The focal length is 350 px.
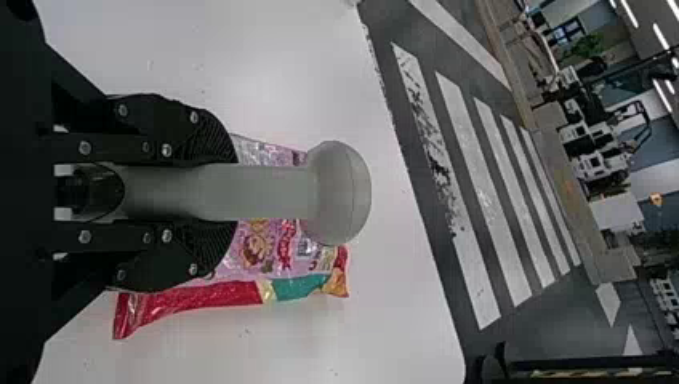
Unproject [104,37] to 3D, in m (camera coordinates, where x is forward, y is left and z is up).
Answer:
(0.327, 0.228, 0.145)

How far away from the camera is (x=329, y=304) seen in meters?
0.407

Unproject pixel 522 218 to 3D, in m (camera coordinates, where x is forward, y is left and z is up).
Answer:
(3.818, -1.960, -0.308)

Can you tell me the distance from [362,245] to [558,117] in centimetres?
672.2

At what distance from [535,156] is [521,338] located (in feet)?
12.316

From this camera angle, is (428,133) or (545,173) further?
(545,173)

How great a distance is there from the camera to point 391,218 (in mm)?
561

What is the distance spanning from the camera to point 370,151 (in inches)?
23.03

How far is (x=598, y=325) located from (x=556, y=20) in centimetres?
1214.1

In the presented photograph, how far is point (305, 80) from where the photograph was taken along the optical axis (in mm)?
526

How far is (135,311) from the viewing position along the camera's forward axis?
0.248m

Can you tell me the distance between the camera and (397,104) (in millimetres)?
2507

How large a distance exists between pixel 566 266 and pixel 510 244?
1.942 metres

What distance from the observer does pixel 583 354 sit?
12.152 ft

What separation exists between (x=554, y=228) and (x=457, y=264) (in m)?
3.272

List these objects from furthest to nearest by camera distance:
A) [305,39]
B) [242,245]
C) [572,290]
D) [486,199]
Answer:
[572,290]
[486,199]
[305,39]
[242,245]

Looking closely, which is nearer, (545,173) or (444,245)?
(444,245)

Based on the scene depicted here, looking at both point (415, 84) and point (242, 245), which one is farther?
point (415, 84)

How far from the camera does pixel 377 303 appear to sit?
1.532 ft

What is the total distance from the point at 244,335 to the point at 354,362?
14.8 cm

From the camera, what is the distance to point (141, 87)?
336 mm

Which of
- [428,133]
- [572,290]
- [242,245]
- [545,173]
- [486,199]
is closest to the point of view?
[242,245]

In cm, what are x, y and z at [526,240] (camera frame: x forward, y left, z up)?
(363.3, -190.0, -52.9)
